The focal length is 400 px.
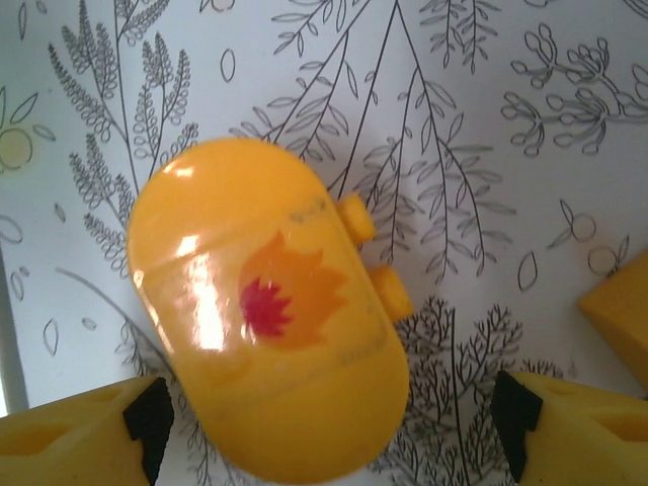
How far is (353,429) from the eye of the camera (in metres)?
0.070

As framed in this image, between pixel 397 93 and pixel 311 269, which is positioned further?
pixel 397 93

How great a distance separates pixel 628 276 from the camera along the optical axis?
8.9 cm

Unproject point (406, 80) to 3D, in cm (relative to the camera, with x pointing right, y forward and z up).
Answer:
(1.9, 9.6, 4.0)

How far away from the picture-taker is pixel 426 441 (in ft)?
0.320

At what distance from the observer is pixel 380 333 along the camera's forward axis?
2.76 inches

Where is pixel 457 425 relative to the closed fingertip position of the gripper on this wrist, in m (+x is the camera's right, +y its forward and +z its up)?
(0.031, 0.004, -0.010)

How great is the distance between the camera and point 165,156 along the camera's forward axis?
0.101 meters

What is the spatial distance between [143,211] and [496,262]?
7.9cm

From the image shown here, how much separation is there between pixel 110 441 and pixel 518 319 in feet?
0.297

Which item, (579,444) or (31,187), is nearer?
(579,444)

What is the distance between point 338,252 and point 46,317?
8.7cm

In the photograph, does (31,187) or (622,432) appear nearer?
(622,432)

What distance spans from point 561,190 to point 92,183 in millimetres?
118

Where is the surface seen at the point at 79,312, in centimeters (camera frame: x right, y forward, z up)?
(-6.6, 10.4, -1.8)

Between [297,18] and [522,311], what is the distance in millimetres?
91

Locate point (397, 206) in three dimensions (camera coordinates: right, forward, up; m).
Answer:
(0.017, 0.097, 0.009)

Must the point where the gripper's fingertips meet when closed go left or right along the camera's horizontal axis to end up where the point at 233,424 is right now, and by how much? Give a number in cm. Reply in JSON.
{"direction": "left", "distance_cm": 1.8}

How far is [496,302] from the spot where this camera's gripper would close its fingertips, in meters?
0.045

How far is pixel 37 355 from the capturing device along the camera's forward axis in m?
0.105

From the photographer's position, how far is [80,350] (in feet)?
0.341

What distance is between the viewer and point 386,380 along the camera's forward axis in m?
0.070

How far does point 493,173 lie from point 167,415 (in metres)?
0.097

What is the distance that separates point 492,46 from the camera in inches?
3.71
